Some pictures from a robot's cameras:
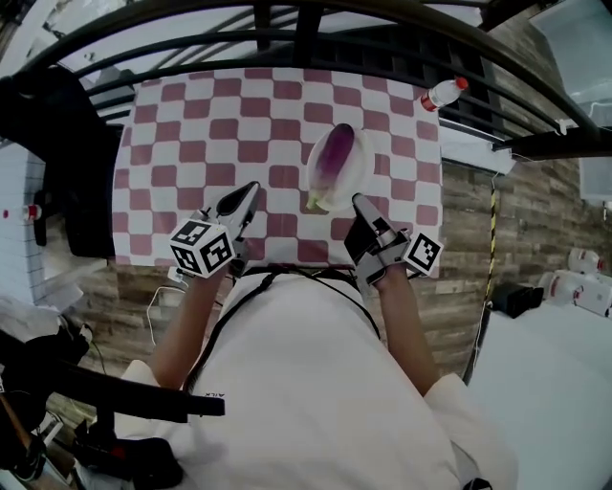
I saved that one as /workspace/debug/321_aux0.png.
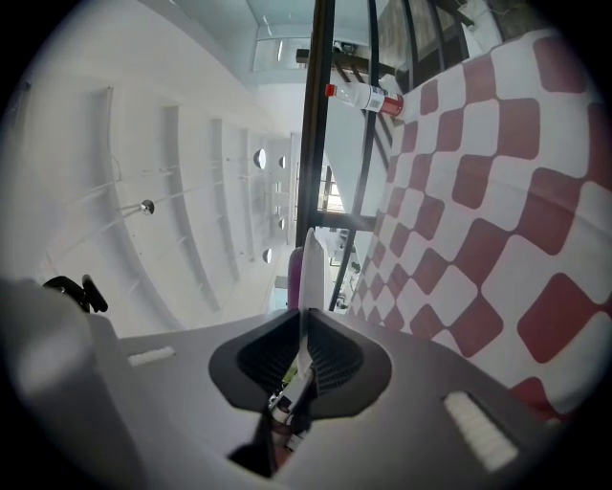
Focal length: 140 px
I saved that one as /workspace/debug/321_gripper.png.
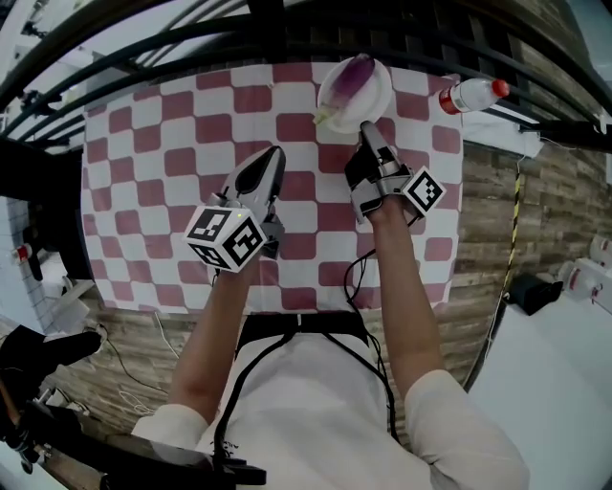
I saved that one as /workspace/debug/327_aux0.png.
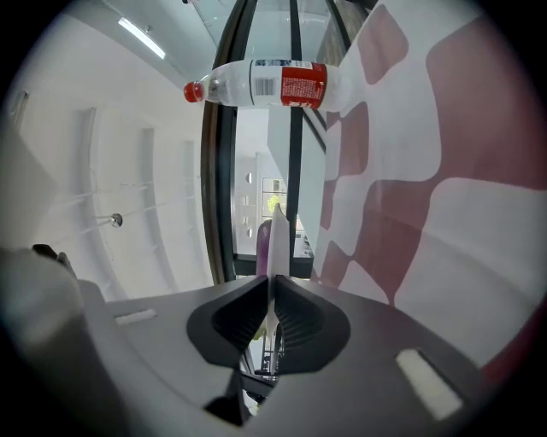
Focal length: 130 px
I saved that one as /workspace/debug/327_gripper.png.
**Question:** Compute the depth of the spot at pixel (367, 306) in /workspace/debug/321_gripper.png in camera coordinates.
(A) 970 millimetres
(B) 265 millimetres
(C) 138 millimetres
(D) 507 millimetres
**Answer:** (D)

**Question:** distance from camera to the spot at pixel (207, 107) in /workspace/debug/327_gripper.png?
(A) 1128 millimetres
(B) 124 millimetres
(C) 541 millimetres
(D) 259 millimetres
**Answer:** (D)

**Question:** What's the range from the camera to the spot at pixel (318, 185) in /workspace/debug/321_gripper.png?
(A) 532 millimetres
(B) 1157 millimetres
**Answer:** (A)

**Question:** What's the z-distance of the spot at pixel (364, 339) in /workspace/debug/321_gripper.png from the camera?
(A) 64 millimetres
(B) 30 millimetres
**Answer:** (A)

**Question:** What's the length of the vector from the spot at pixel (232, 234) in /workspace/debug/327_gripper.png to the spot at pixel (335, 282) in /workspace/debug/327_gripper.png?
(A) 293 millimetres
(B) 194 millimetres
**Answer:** (A)

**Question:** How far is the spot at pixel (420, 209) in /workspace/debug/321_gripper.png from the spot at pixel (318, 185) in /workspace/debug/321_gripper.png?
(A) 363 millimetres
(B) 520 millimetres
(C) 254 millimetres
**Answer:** (A)

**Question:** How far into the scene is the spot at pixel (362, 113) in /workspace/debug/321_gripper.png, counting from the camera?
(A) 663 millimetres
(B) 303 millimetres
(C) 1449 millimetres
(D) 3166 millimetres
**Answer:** (C)

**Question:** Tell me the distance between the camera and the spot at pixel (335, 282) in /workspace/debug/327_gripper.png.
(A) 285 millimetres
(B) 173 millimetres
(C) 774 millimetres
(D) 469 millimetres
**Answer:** (B)

